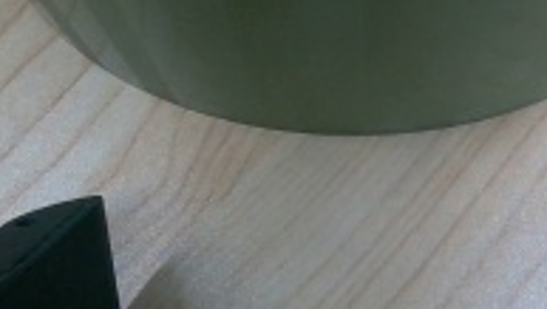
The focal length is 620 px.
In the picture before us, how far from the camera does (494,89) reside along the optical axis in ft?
0.329

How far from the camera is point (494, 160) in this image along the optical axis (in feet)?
0.343

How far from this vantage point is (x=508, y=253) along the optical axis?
96 mm

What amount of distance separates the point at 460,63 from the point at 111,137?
6.3 centimetres

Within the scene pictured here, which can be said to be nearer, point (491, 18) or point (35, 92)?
point (491, 18)

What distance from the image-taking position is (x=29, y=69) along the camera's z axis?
5.00 inches

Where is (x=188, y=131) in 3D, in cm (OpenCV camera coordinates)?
(-1.5, -0.4, 11.5)

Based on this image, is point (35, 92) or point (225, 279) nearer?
point (225, 279)

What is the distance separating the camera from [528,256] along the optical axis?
95mm

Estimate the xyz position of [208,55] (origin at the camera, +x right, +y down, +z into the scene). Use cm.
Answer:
(-0.9, -1.5, 9.8)

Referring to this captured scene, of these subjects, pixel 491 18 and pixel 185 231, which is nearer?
pixel 491 18

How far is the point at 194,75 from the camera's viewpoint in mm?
105

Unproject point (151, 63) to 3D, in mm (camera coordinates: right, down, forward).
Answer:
(-20, -15, 108)

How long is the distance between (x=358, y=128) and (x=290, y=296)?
32mm

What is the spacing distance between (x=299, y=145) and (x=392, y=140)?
0.017m

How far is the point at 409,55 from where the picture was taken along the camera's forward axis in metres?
0.090

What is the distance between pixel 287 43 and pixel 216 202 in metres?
0.032

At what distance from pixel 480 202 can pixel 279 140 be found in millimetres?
37

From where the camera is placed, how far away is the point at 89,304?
8.0cm

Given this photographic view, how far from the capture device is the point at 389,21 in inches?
3.28
